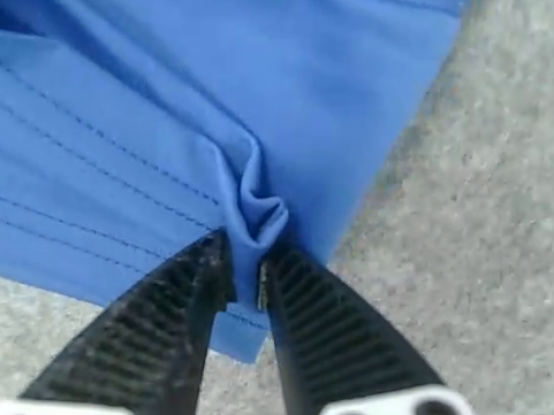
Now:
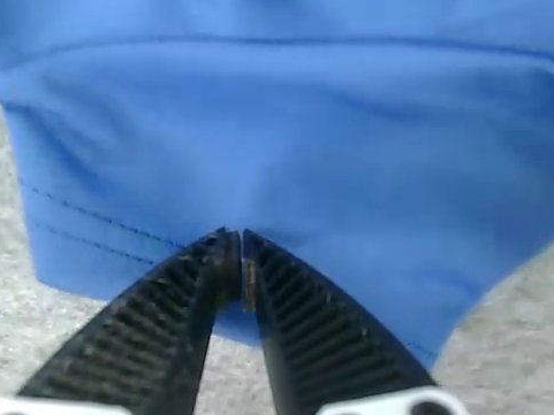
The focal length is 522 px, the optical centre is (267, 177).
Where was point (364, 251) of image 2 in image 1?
hidden
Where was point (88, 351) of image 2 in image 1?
on the gripper
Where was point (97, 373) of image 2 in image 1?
on the gripper
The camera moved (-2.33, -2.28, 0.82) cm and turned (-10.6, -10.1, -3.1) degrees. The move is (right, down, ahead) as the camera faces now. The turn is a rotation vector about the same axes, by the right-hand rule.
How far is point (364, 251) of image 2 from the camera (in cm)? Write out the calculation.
Same point in image 1: hidden, so can't triangulate
Depth by eye ≈ 13.2 cm
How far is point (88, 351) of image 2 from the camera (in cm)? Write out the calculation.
Same point in image 1: it moves with the camera, so can't triangulate
Depth by eye ≈ 9.0 cm
